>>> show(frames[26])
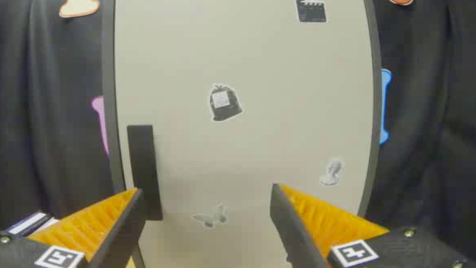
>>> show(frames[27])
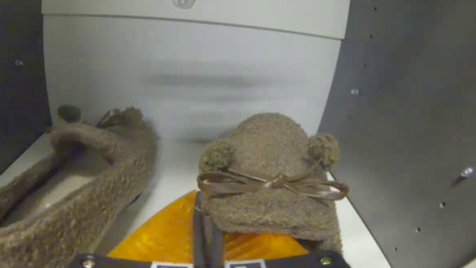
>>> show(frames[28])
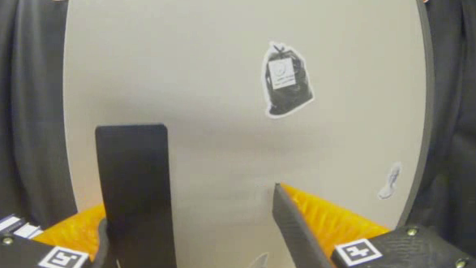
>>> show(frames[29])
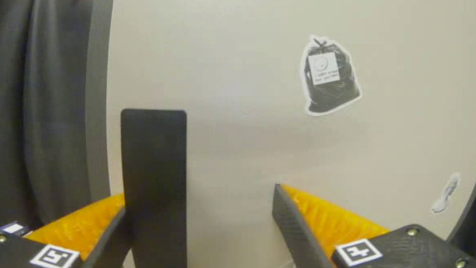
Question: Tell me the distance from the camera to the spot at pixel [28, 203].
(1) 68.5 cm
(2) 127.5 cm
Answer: (1) 68.5 cm

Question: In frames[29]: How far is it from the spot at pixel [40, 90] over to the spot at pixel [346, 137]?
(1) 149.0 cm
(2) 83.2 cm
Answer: (2) 83.2 cm

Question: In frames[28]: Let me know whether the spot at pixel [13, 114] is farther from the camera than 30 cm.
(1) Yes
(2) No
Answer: (1) Yes

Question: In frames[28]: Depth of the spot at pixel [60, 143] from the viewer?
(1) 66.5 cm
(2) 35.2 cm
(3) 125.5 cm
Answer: (1) 66.5 cm

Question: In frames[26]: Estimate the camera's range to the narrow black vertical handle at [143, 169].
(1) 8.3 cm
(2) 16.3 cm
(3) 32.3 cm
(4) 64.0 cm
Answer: (3) 32.3 cm

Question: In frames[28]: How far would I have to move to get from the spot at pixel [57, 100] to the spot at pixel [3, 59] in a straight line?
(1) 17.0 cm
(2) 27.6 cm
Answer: (2) 27.6 cm

